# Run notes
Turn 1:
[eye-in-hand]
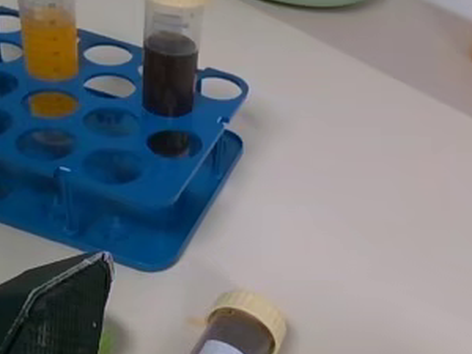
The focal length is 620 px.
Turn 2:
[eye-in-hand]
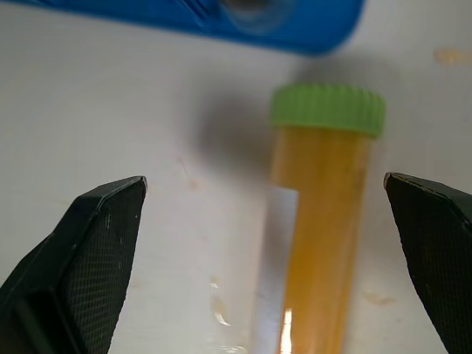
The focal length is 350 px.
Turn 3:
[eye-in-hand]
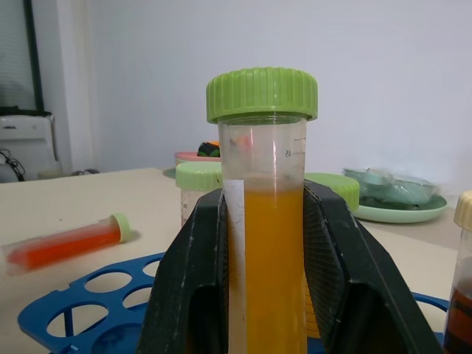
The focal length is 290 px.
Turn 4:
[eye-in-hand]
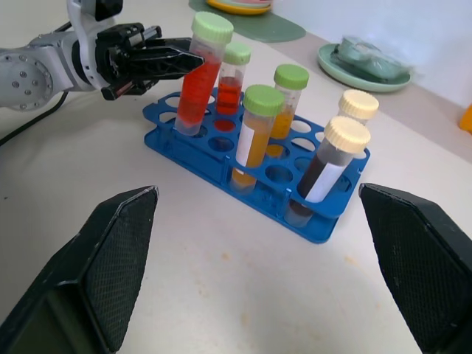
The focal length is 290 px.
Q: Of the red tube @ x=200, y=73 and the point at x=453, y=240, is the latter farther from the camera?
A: No
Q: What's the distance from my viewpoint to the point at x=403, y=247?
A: About 0.076 m from the camera.
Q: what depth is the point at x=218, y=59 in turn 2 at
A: Looks like 0.135 m.
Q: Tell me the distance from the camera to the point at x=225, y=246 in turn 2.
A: Around 0.137 m.
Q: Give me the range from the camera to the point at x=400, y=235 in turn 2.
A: I'd say 0.090 m.
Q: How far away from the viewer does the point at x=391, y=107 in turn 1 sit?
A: The camera is 0.480 m from the point at x=391, y=107 in turn 1.
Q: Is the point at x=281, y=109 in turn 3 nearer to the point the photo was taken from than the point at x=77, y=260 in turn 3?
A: Yes
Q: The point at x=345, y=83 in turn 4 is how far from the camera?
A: Maybe 0.558 m.
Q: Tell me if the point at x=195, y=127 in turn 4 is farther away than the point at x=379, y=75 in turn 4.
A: No
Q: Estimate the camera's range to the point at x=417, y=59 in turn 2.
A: Close to 0.117 m.
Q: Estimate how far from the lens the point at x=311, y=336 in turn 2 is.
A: Estimated at 0.113 m.
